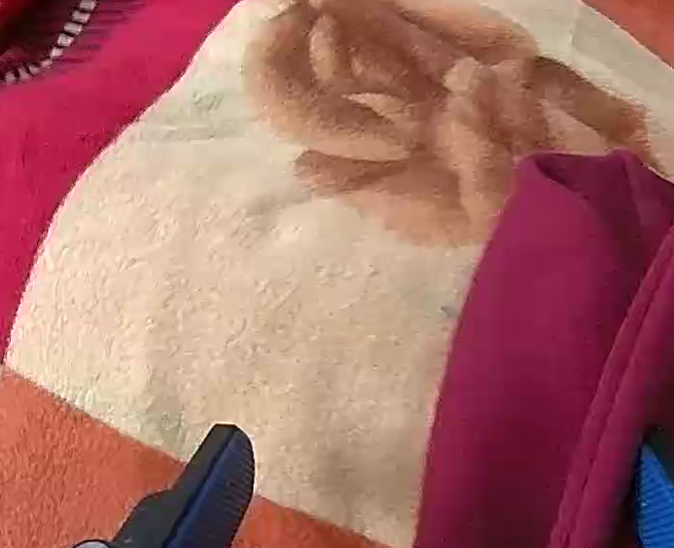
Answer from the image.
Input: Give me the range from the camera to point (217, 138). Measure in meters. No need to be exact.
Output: 0.19 m.
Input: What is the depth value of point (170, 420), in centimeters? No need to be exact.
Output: 14 cm.
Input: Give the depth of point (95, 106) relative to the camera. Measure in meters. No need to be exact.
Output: 0.20 m.
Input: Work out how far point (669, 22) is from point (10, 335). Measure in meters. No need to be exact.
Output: 0.35 m.
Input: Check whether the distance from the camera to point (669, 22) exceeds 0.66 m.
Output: No.
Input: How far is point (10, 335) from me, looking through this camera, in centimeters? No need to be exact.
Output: 16 cm.
